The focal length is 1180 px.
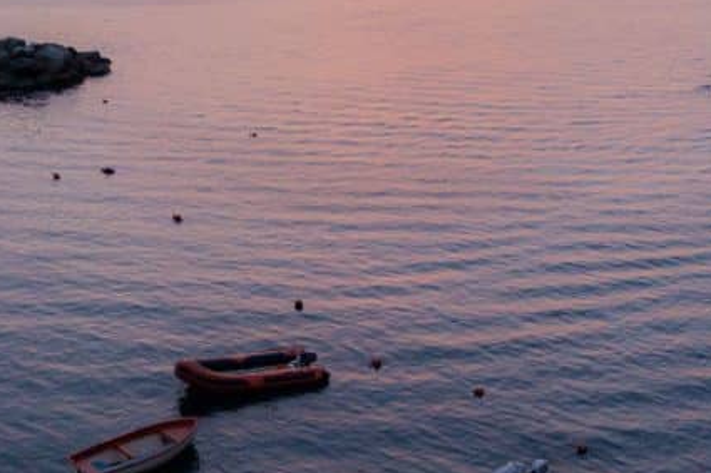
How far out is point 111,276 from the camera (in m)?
64.4

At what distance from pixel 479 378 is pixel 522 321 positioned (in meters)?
6.81

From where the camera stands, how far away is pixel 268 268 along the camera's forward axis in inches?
2602

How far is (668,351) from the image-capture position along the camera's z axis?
5429cm

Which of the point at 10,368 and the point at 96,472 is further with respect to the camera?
the point at 10,368

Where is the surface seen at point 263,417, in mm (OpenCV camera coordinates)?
(-3871, 7536, 49315)

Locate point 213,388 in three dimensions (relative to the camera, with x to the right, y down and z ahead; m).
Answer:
(-6.07, 6.48, 50.11)

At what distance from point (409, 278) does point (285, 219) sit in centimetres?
1370

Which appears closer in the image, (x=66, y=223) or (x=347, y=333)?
(x=347, y=333)

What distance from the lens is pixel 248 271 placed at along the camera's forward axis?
215 ft

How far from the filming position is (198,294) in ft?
203

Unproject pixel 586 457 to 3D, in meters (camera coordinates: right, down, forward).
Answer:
(8.64, 8.31, 45.44)

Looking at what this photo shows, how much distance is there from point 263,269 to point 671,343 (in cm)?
2243

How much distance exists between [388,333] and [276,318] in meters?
5.87

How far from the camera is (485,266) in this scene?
216ft

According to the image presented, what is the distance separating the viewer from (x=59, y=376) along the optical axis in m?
51.9

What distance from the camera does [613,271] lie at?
212 ft

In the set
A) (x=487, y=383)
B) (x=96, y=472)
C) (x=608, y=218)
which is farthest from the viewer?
(x=608, y=218)

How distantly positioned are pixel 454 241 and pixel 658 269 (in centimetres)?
1176

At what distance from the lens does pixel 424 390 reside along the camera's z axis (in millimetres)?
50895

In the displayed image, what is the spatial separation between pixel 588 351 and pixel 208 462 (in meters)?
18.6

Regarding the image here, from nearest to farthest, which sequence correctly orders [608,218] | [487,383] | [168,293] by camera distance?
[487,383], [168,293], [608,218]

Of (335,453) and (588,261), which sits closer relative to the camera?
(335,453)
